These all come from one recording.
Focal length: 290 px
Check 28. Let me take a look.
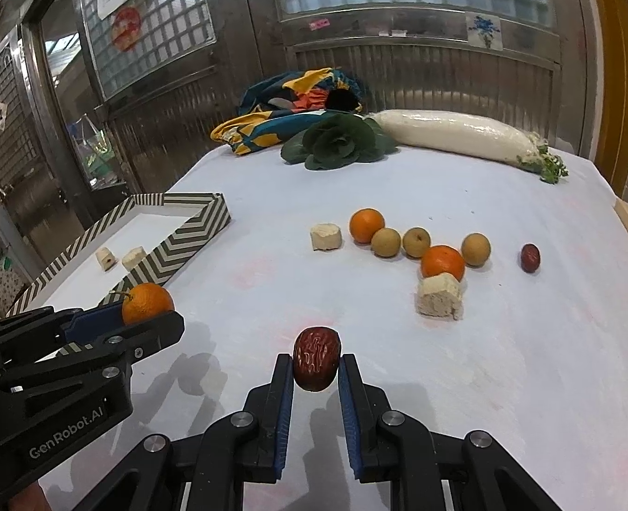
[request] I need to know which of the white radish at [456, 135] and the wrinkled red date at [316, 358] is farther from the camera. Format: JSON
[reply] {"answer": "white radish"}
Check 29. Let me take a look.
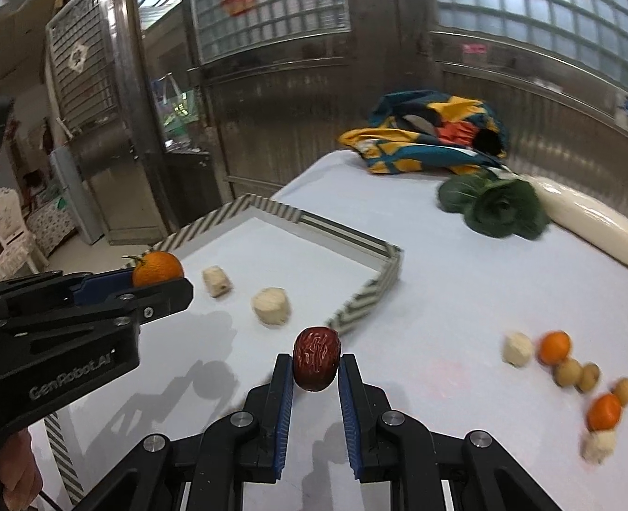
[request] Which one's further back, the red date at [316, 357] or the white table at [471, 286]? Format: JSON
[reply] {"answer": "white table"}
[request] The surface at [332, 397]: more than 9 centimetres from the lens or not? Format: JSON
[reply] {"answer": true}
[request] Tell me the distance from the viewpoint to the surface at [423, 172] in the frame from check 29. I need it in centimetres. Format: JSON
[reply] {"answer_cm": 48.4}
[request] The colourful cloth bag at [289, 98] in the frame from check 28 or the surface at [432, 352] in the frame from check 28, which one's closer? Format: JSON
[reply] {"answer": "surface at [432, 352] in the frame from check 28"}
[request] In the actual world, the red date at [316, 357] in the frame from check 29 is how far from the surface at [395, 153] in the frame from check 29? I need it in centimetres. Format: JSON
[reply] {"answer_cm": 42.9}
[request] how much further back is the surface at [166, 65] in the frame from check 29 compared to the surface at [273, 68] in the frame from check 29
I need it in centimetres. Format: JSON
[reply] {"answer_cm": 113.2}
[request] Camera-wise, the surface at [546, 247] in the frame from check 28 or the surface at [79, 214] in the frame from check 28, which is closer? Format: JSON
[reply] {"answer": "surface at [546, 247] in the frame from check 28"}
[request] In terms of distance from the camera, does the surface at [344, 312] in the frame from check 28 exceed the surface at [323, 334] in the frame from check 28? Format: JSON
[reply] {"answer": true}
